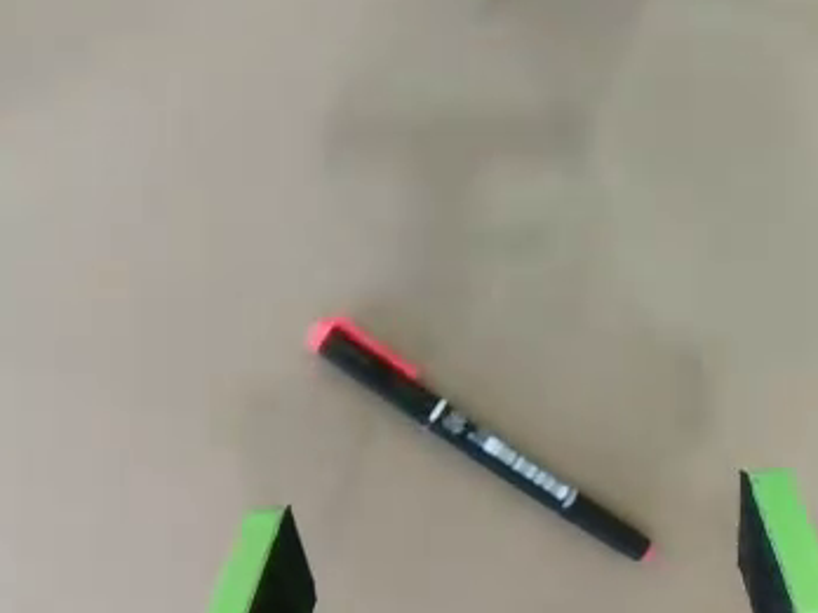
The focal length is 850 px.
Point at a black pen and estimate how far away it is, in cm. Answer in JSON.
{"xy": [377, 367], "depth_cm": 27.3}
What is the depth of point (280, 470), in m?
0.284
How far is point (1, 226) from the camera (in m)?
0.279
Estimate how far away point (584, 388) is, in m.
0.282
